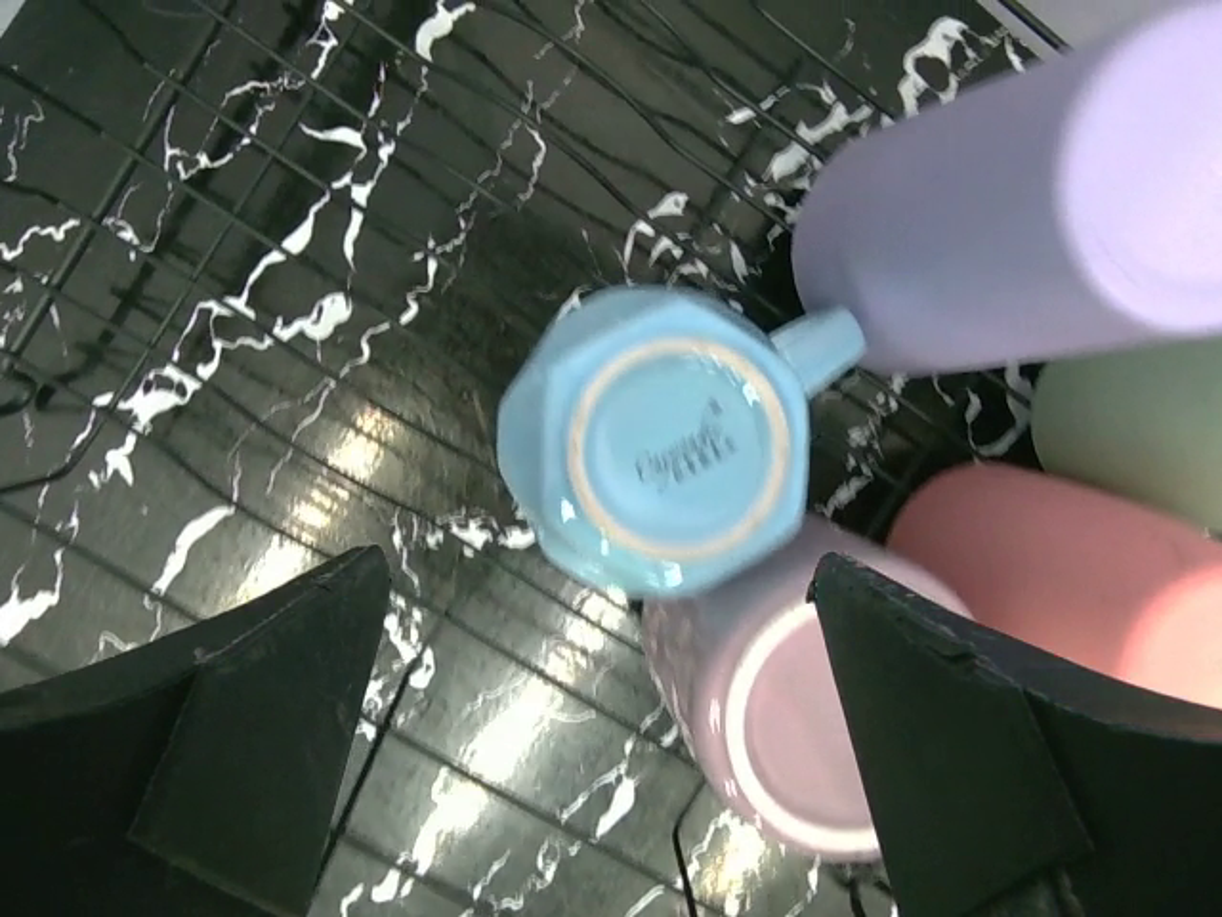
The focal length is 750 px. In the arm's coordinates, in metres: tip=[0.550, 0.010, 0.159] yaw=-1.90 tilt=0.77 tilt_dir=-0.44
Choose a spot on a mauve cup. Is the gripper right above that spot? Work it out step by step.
Mauve cup: pixel (783, 717)
Going straight down, the gripper lands at: (598, 547)
Offset right in the image ≈ 0.049 m
Offset up in the image ≈ -0.048 m
Image right, in the arm's axes = (cos(yaw), sin(yaw)) = (cos(-1.90), sin(-1.90)) = (-0.323, -0.946)
Image up, in the arm's axes = (-sin(yaw), cos(yaw)) = (0.946, -0.323)
Move = offset right × image right + offset up × image up = 0.049 × (-0.323, -0.946) + (-0.048) × (0.946, -0.323) = (-0.061, -0.031) m
New position = tip + move = (0.550, 0.010) + (-0.061, -0.031) = (0.489, -0.021) m
Distance to move = √((-0.061)² + (-0.031)²) = 0.068 m
Lined up (within 0.02 m)? 0.068 ≥ 0.02, so no
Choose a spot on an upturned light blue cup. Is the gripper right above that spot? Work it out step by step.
Upturned light blue cup: pixel (659, 449)
Going straight down, the gripper lands at: (598, 547)
Offset right in the image ≈ 0.013 m
Offset up in the image ≈ 0.021 m
Image right, in the arm's axes = (cos(yaw), sin(yaw)) = (cos(-1.90), sin(-1.90)) = (-0.323, -0.946)
Image up, in the arm's axes = (-sin(yaw), cos(yaw)) = (0.946, -0.323)
Move = offset right × image right + offset up × image up = 0.013 × (-0.323, -0.946) + 0.021 × (0.946, -0.323) = (0.016, -0.019) m
New position = tip + move = (0.550, 0.010) + (0.016, -0.019) = (0.566, -0.009) m
Distance to move = √(0.016² + (-0.019)²) = 0.025 m
Lined up (within 0.02 m)? 0.025 ≥ 0.02, so no
